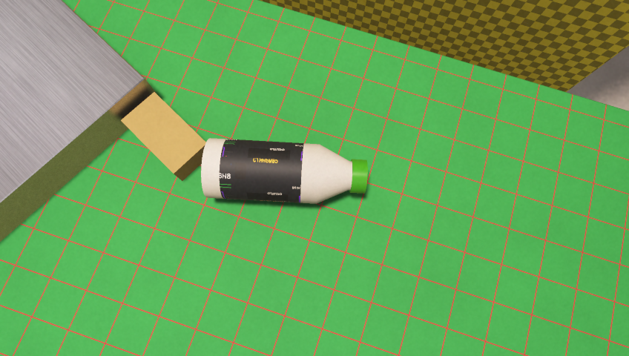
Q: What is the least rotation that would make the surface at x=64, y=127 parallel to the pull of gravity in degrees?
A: 90 deg
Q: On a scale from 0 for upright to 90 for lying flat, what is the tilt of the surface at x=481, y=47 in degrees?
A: 0 deg
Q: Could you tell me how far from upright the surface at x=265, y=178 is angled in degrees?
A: 61 deg
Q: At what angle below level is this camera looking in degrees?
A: 75 deg
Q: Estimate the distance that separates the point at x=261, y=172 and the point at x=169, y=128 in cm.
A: 10 cm
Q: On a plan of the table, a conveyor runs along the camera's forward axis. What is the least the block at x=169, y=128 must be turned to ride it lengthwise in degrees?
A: 50 deg
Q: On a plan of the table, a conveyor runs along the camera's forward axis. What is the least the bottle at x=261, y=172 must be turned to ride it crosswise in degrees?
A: 3 deg
